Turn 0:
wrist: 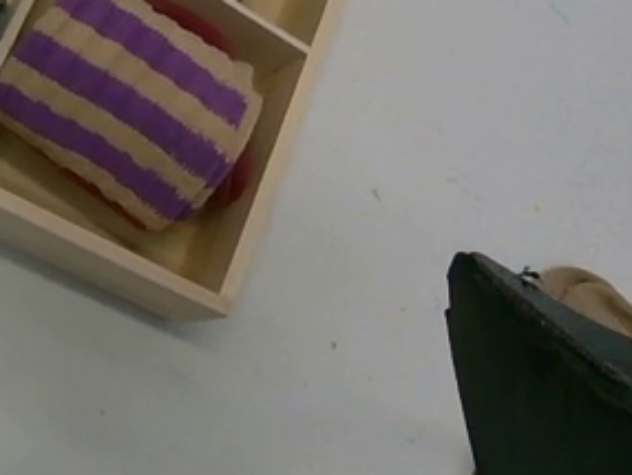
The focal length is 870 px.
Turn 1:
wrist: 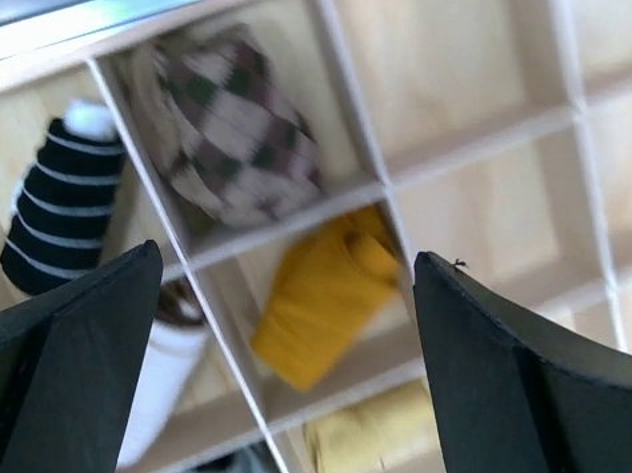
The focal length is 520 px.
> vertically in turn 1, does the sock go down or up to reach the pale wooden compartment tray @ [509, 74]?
up
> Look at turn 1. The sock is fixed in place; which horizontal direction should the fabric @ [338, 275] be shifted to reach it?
left
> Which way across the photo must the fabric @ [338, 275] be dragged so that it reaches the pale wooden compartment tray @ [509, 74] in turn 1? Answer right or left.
right
